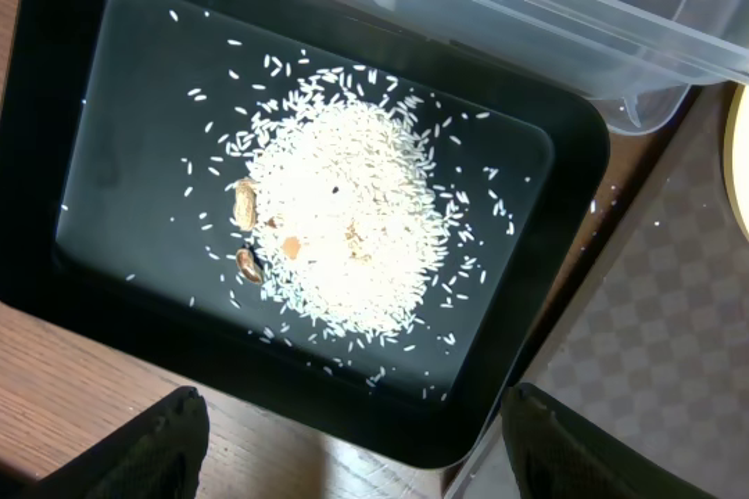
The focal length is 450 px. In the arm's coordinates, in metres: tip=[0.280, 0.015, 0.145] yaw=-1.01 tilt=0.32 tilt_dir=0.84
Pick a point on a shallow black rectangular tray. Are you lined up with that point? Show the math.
Shallow black rectangular tray: pixel (35, 153)
Where the gripper would land: (373, 270)
Error right in the picture: about -0.182 m
Error up in the picture: about 0.061 m
Picture right, in the arm's axes = (cos(yaw), sin(yaw)) = (cos(-1.01), sin(-1.01)) = (0.532, -0.847)
Picture up, in the arm's axes = (-sin(yaw), cos(yaw)) = (0.847, 0.532)
Move = error right * picture right + error up * picture up = -0.182 * (0.532, -0.847) + 0.061 * (0.847, 0.532) = (-0.045, 0.187) m
Goal = tip + move = (0.280, 0.015) + (-0.045, 0.187) = (0.235, 0.202) m
Length of the move = sqrt((-0.045)^2 + 0.187^2) = 0.192 m
Lined up (within 0.02 m)? 0.192 >= 0.02, so no
